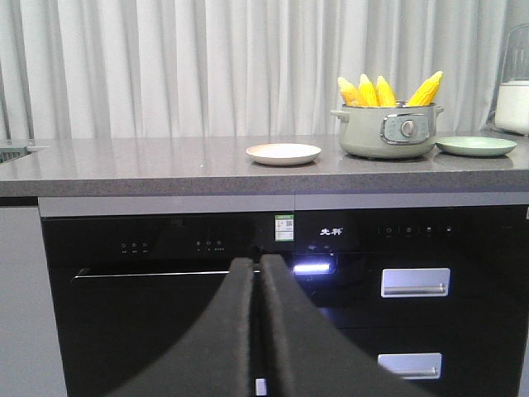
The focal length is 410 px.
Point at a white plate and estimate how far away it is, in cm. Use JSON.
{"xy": [276, 159], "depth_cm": 98.2}
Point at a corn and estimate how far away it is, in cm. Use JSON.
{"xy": [423, 97], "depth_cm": 106.1}
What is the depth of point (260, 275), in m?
0.103
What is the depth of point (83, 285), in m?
0.966
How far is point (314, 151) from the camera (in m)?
1.078
